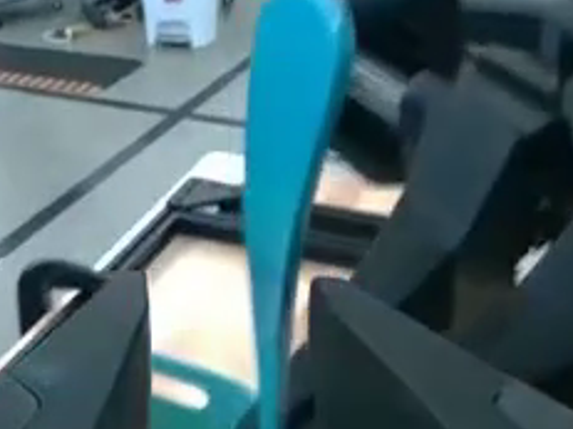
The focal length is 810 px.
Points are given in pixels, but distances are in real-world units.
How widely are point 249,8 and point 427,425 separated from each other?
495.8cm

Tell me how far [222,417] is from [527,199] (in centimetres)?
33.2

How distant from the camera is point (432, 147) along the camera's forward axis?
0.16 metres

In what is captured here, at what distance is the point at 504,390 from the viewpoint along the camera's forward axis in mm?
77

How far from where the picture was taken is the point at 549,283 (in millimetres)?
144

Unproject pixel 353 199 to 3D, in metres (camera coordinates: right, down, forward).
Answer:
(0.063, -0.016, 0.818)

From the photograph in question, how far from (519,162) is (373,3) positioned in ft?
0.18

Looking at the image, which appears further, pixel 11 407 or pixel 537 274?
pixel 537 274

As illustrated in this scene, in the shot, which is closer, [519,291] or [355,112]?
[519,291]

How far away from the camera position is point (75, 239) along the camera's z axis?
2.58 m

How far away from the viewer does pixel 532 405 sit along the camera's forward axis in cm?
7.4

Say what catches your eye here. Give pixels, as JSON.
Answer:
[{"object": "teal-handled fork", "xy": [284, 187]}]

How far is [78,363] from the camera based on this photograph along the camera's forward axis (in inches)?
2.97

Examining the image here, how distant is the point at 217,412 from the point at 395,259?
1.086 ft

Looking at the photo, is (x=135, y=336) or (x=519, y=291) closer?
(x=135, y=336)

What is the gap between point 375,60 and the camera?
0.21 meters

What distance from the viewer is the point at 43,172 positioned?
9.761 ft

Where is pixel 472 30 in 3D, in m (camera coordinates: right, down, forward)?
(0.041, -0.041, 0.186)
